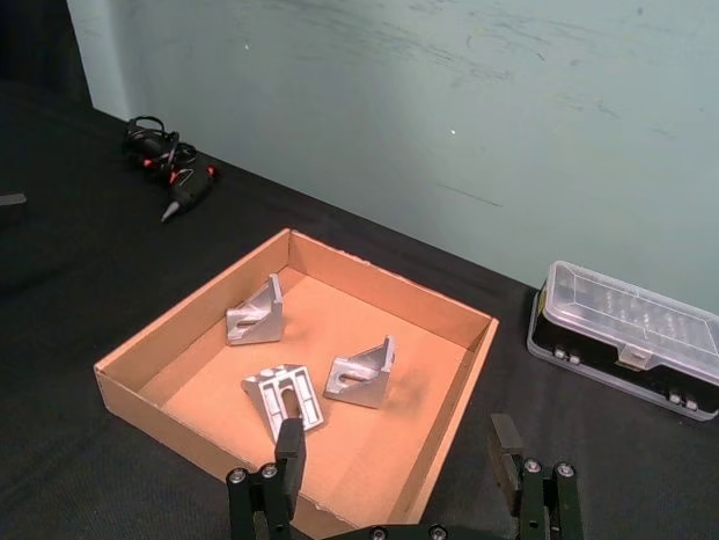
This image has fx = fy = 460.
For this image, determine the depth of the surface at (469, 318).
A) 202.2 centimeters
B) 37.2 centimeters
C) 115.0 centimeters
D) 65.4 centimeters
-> B
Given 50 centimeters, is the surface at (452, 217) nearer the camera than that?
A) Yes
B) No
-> B
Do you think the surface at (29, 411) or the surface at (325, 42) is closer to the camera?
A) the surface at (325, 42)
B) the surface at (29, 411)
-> B
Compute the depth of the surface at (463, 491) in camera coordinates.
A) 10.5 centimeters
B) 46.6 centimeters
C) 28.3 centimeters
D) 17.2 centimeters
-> C
